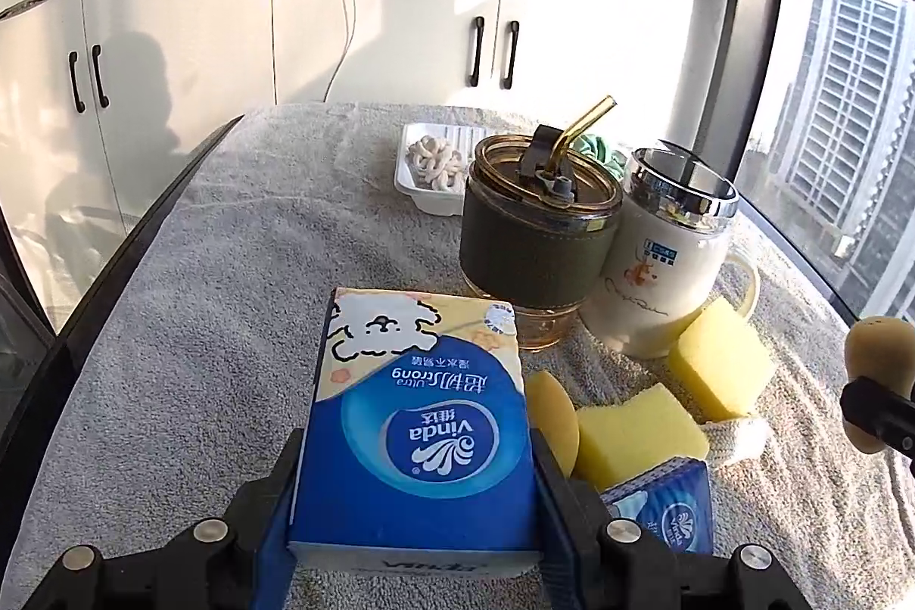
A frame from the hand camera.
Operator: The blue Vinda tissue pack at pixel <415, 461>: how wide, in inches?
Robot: About 1.9 in.
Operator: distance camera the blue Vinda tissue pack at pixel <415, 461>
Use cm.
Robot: About 9.3 cm.
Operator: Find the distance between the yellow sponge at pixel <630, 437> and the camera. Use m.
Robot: About 0.209 m.
